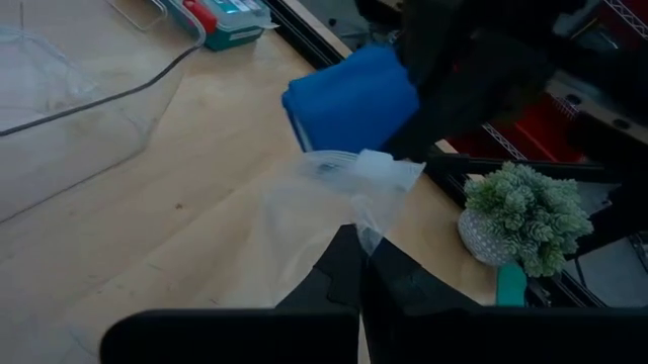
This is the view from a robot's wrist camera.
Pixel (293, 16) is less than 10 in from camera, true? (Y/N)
N
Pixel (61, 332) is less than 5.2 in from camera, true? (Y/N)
N
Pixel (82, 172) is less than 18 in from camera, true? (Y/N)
Y
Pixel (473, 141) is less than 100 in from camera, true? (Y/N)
Y
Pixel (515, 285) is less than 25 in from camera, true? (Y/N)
Y
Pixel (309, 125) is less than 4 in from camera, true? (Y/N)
N
